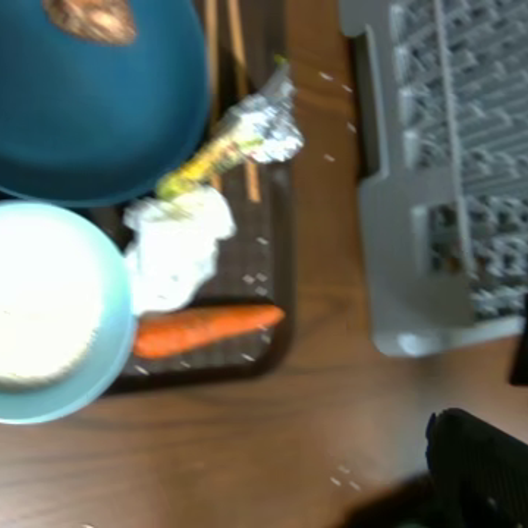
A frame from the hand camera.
forward reach from the jaw tips to the white tissue at (179, 226): 24.6 centimeters
forward reach from the jaw tips to the carrot at (172, 335): 20.2 centimeters
lateral correction for the white tissue at (179, 226): left
the carrot at (172, 335) lateral offset from the fingertips: left by 2.4 centimeters
